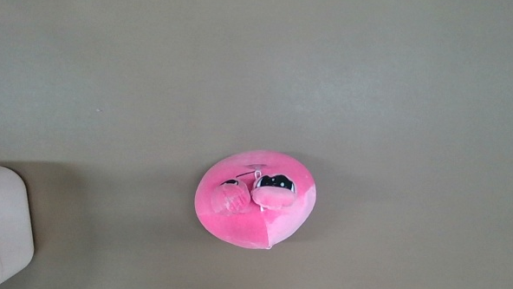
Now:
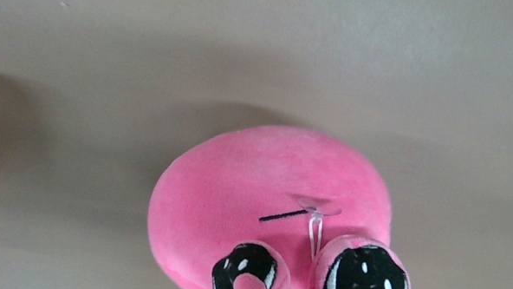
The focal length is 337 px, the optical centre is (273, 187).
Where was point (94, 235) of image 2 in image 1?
[126, 270]
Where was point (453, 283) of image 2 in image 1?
[403, 250]
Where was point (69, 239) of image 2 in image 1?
[107, 278]
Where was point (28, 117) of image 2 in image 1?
[76, 188]
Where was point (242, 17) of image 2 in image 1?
[209, 96]
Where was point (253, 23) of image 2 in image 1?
[217, 98]
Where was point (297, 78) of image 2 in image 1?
[251, 125]
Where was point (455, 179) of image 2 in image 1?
[374, 169]
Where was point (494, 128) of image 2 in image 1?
[387, 130]
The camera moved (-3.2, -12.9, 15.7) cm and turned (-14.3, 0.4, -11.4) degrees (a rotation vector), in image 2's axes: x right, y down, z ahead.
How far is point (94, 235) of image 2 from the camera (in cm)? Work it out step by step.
In image 1: (126, 270)
Lens distortion: small
Without the rotation = (126, 270) rotated by (14.3, -0.4, 11.4) degrees = (121, 155)
Parallax in y = 155 − 235 = -80 px
Pixels from centre = 155 − 187 = -32 px
Depth = (focal length × move down − pixels from centre × move ahead) / parallax = (337 × (-12.9) − (-32) × 15.7) / (-80) = (-4347.3 − (-502.4)) / (-80) = -3844.9 / (-80) = 48.1 cm
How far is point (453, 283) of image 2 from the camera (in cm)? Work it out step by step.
In image 1: (403, 250)
Lens distortion: small
Without the rotation = (403, 250) rotated by (14.3, -0.4, 11.4) degrees = (391, 189)
Parallax in y = 189 − 283 = -94 px
Pixels from centre = 189 − 187 = 2 px
Depth = (focal length × move down − pixels from centre × move ahead) / parallax = (337 × (-12.9) − 2 × 15.7) / (-94) = (-4347.3 − 31.4) / (-94) = -4378.7 / (-94) = 46.6 cm
